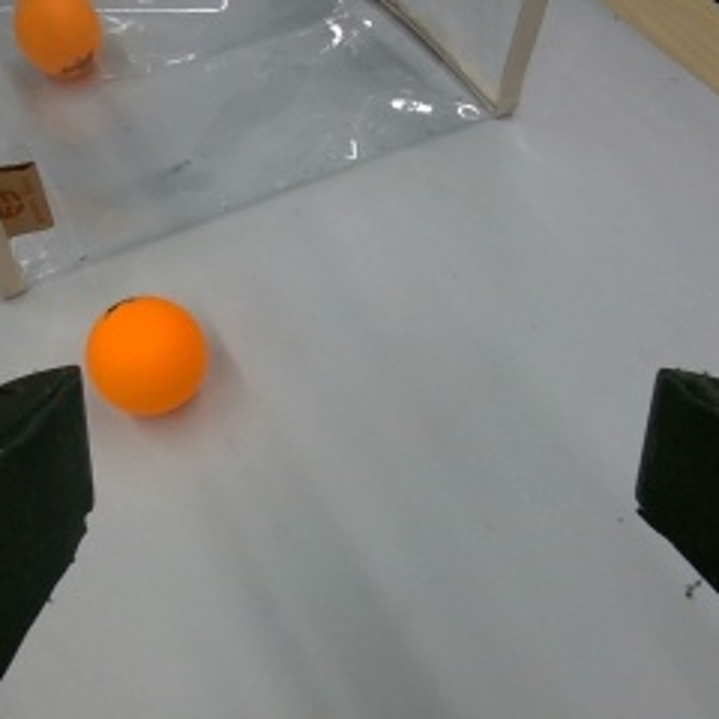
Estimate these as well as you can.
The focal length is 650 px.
Q: Looking at the orange ball, how wide is it? Reply in plain English.
A: The width across the orange ball works out to 3.9 cm.
Q: Estimate depth: the orange ball. Reply in plain English.
A: The estimated depth of the orange ball from the camera is 20.3 cm.
